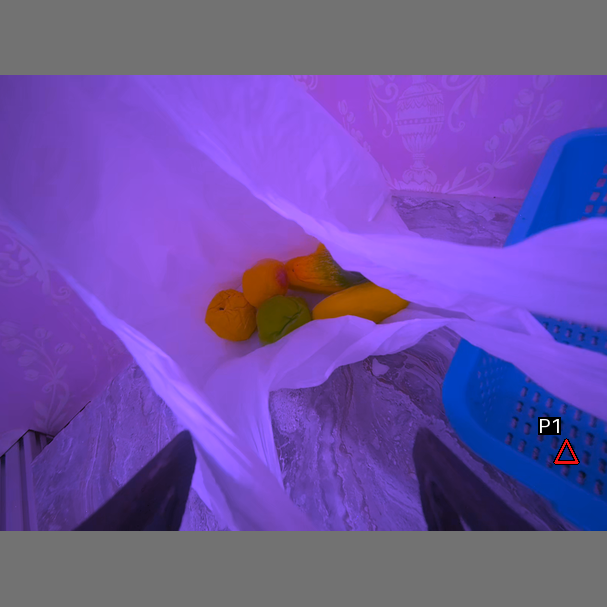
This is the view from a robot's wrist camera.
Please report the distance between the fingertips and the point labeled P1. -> 25.3 centimetres.
